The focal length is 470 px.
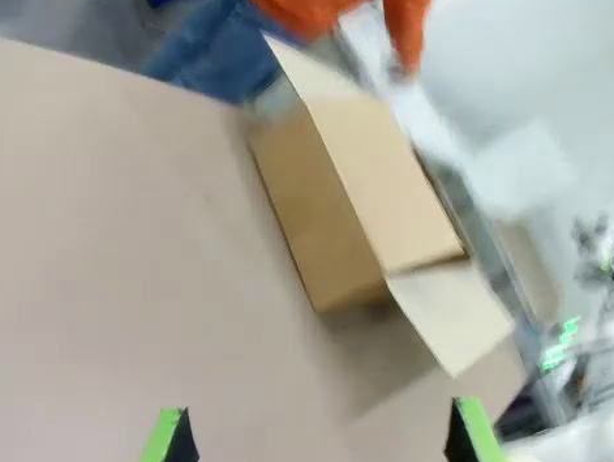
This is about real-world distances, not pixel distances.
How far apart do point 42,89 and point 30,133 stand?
0.061 meters

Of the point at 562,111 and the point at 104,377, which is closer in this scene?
the point at 104,377

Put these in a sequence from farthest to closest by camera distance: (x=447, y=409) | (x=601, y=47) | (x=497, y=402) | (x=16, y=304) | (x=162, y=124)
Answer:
(x=601, y=47) → (x=497, y=402) → (x=447, y=409) → (x=162, y=124) → (x=16, y=304)

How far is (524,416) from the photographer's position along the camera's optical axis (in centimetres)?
205.9

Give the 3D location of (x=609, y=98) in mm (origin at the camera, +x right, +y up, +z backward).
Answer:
(2179, 988, -2842)

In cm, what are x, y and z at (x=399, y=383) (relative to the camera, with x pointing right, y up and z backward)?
(12.6, -20.2, -60.5)

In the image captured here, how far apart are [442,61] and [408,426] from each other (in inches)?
88.24

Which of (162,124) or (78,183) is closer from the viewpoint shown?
(78,183)

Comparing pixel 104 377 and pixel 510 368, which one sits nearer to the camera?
pixel 104 377

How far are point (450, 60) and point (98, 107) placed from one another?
232.2 centimetres

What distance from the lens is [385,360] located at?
1.982ft

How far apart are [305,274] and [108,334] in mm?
265

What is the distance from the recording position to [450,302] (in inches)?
22.94

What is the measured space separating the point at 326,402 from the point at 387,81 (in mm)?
1154

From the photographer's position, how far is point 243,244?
506 mm

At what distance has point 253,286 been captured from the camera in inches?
19.18

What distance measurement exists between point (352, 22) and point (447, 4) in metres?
0.723

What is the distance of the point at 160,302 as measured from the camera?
0.388 meters

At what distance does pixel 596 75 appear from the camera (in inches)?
113.33

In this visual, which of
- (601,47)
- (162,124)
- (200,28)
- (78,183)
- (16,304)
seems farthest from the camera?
(601,47)

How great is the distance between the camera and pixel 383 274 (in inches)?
19.31

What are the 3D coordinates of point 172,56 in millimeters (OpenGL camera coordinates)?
(-405, 540, -1350)

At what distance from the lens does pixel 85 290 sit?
33.7cm
